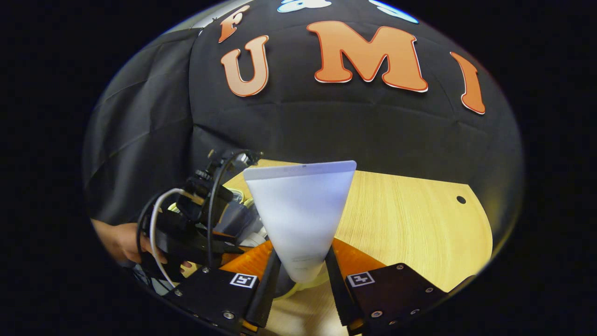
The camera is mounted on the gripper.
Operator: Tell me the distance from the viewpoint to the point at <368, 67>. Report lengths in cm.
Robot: 29.6 centimetres
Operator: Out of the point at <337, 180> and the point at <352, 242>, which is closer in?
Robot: the point at <337, 180>
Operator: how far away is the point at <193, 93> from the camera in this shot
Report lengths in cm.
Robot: 57.6 centimetres
